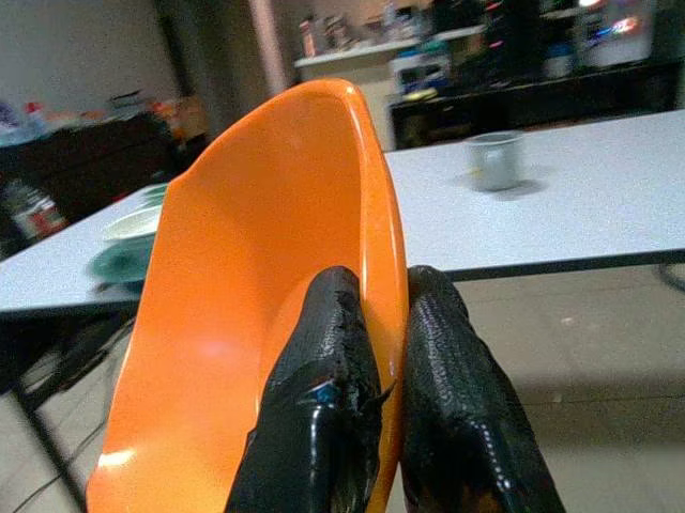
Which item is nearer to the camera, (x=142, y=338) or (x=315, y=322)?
(x=315, y=322)

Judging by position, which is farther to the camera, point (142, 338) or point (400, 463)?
point (142, 338)

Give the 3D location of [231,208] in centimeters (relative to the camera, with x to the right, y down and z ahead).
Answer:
(-5.3, -2.1, 20.7)

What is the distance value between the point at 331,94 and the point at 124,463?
0.182m

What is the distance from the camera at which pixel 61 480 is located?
30.80 inches

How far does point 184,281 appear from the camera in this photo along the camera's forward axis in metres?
0.219

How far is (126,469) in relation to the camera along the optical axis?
0.630 feet

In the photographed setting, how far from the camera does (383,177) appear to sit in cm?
9.4

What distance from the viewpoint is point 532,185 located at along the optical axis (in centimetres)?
66.5

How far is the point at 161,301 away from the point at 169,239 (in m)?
0.032

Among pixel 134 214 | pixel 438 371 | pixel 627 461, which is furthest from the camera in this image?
pixel 627 461

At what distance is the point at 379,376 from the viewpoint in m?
0.070

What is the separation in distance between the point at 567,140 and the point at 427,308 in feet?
3.139

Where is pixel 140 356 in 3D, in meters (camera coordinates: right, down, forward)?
(-0.098, 0.051, 0.212)

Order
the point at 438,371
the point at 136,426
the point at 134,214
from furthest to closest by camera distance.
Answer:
the point at 134,214 → the point at 136,426 → the point at 438,371

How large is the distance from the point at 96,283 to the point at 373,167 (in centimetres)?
63.9

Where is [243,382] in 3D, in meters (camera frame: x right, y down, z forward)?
(-0.047, 0.061, 0.206)

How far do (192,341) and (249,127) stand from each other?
11.0 cm

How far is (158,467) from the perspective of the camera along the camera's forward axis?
192mm

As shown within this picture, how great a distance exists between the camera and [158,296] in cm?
21.8

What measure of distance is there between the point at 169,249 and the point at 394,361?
6.92 inches

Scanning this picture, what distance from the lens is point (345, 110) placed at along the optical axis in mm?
117

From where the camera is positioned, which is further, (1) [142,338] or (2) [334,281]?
(1) [142,338]
